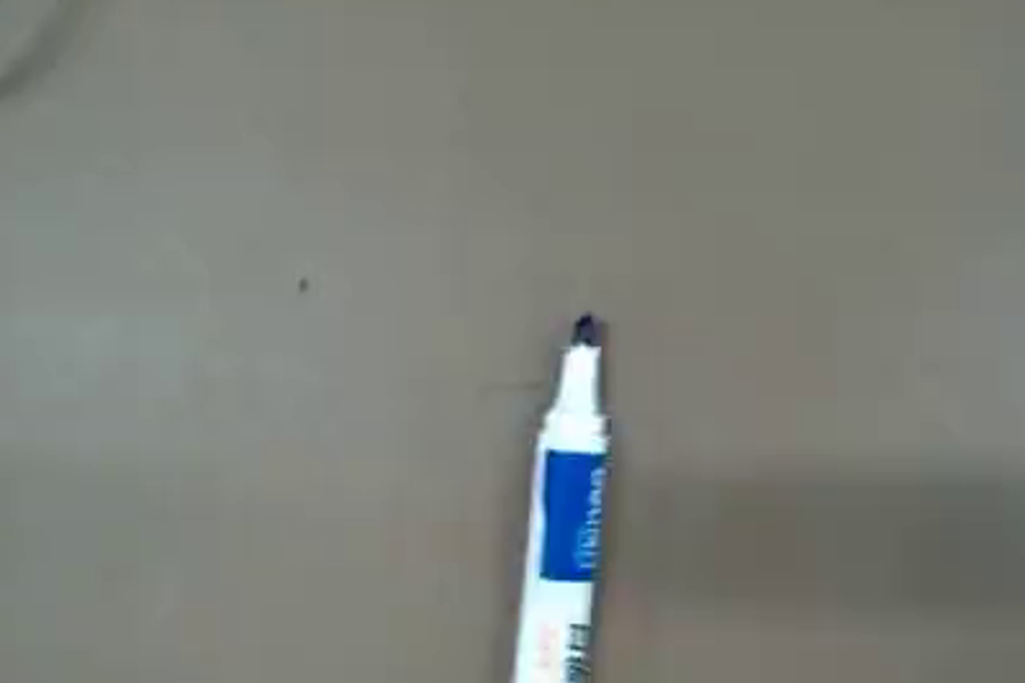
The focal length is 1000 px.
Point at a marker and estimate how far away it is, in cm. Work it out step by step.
Pixel: (553, 638)
Opposite edges: (521, 620), (592, 627)
Size in pixels = √((592 - 521)² + (627 - 620)²) = 71 px
Physical size ≈ 1.6 cm
Depth = focal length · physical size / size in pixels = 1000 · 1.6 / 71 = 22.5 cm
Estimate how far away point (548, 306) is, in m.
0.223
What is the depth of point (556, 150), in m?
0.221
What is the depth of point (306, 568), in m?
0.226
